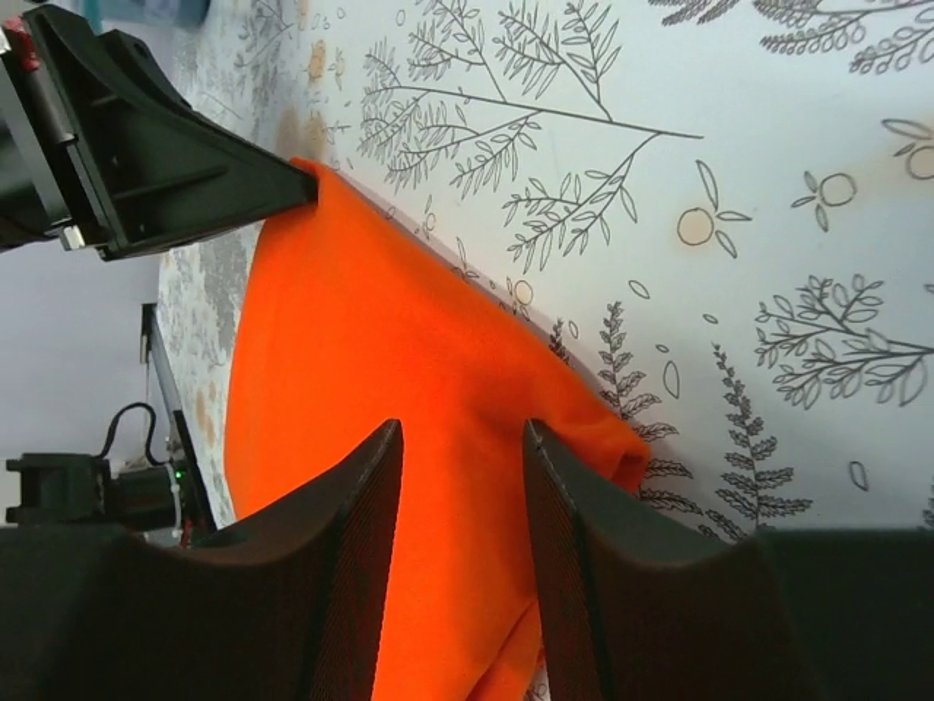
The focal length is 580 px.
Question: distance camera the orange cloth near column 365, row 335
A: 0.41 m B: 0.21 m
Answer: B

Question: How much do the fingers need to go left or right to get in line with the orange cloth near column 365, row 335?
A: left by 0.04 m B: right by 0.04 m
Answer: A

